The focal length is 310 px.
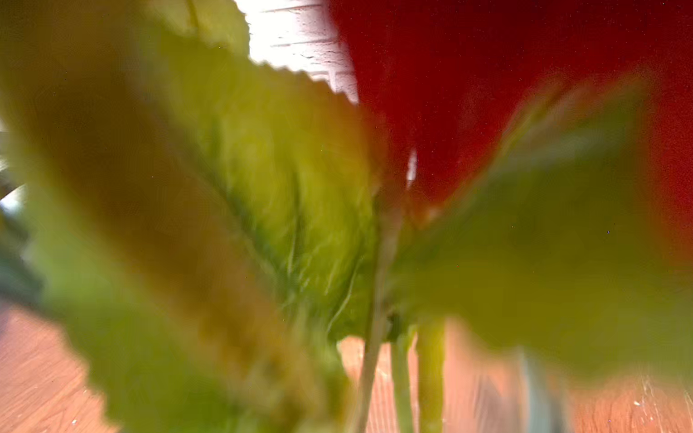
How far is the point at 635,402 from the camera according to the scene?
8.73 inches

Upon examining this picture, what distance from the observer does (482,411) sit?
22.7 cm

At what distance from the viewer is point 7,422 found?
25.2cm

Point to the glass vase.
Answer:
(511,425)

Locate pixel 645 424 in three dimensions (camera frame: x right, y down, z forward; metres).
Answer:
(0.203, 0.132, 0.211)

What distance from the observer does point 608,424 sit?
8.39 inches

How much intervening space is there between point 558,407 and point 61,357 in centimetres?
44.9

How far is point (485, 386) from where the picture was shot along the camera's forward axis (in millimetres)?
240

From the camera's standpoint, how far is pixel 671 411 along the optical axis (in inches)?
8.49

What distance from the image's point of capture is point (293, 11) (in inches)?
19.27

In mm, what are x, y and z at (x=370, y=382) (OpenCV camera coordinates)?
(6, 42, 81)

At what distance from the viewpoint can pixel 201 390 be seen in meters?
0.057
